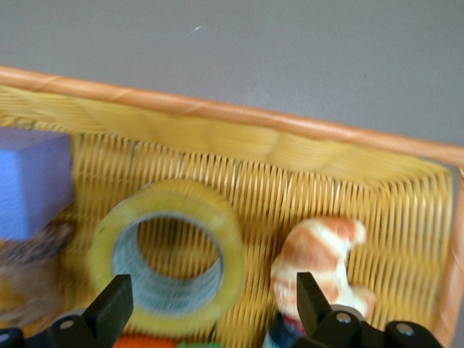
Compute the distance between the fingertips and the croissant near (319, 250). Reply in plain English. The distance from the fingertips to the croissant near (319, 250) is 3.3 inches.
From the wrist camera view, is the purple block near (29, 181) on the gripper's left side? yep
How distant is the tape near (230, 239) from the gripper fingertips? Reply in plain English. The separation between the fingertips and the tape near (230, 239) measures 1.4 inches.
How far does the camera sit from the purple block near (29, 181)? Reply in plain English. From where the picture was taken, the purple block near (29, 181) is about 7.0 inches away.
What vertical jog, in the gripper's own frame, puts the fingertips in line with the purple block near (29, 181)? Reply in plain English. Measured in the wrist cam image, the purple block near (29, 181)'s vertical distance from the end effector's aim line is 2.1 inches up.
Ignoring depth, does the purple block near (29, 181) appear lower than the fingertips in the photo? Nope.
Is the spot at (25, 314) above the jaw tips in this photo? Nope.
